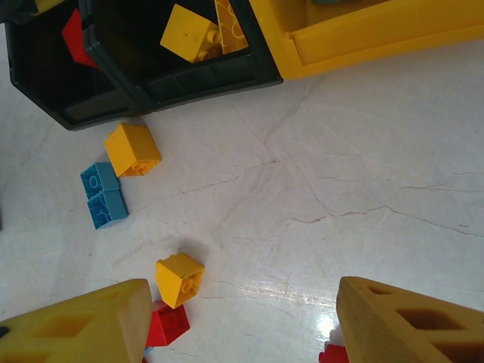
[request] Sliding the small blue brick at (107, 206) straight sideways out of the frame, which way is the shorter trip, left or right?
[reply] left
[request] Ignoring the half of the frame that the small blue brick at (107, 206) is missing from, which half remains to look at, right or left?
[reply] left
